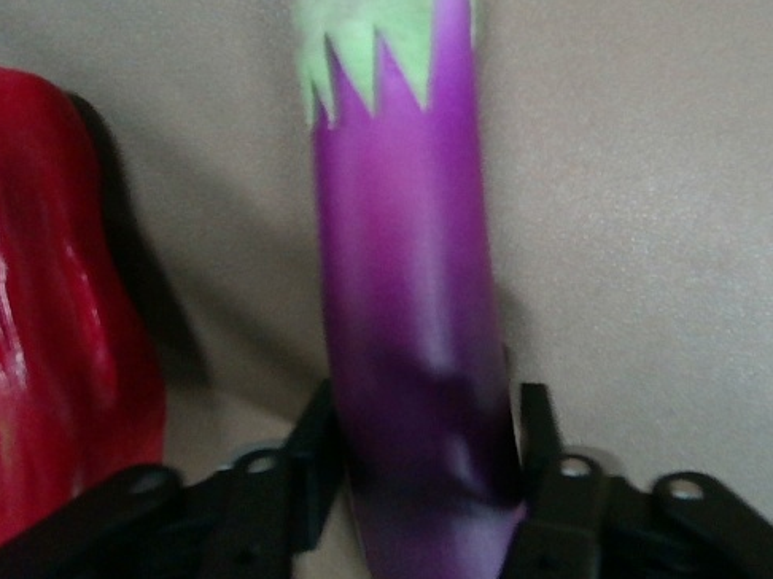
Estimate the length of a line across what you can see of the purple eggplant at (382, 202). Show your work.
Actual size: about 3.4 cm
Edges: (318, 209), (483, 193)
Apparent size = sqrt((483 - 318)^2 + (209 - 193)^2) = 166 px
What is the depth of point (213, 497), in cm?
11.3
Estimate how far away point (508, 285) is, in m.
0.158
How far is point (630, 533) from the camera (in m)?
0.105
